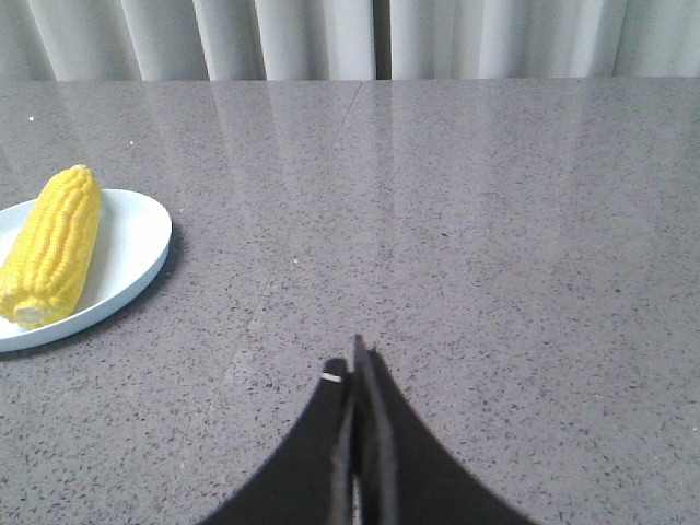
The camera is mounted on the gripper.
How far away does pixel column 657, row 229 sit from the point where this was shot?
1: 27 cm 2: 41 cm 3: 62 cm
Answer:
2
Estimate how far pixel column 189, row 312 lies from pixel column 154, row 212 in the physical scene.
1: 7 cm 2: 4 cm 3: 12 cm
Answer:
3
For pixel column 223, row 190 and pixel column 200, row 100, whose distance to the camera is larger?
1: pixel column 223, row 190 2: pixel column 200, row 100
Answer:
2
